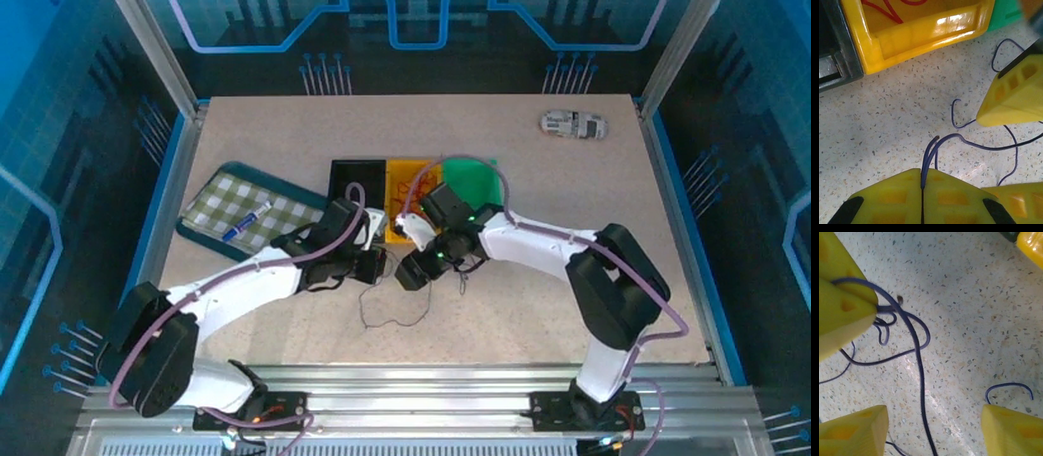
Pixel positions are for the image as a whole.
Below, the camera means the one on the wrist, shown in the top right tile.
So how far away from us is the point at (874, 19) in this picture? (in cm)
approximately 16.4 cm
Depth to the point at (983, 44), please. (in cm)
approximately 20.8 cm
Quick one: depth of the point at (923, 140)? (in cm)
approximately 17.4 cm
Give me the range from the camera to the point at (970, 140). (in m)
approximately 0.191 m
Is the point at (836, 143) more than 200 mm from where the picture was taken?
no
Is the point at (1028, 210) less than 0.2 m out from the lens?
yes
